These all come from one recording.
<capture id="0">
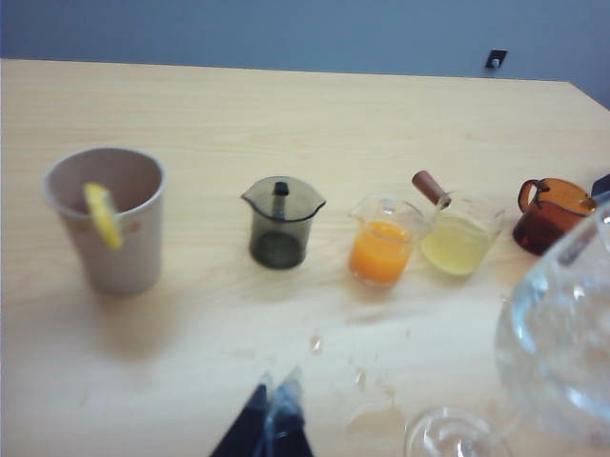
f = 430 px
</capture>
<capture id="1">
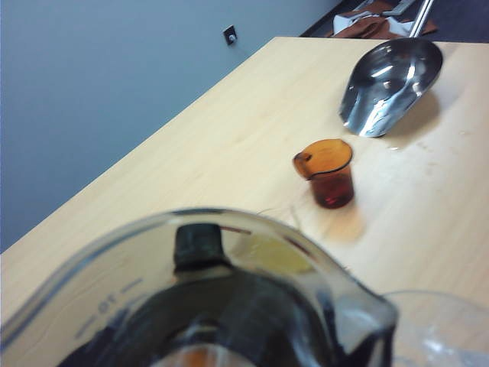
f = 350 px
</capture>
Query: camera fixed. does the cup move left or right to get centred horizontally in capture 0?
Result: Right
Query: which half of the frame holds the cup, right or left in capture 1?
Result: Right
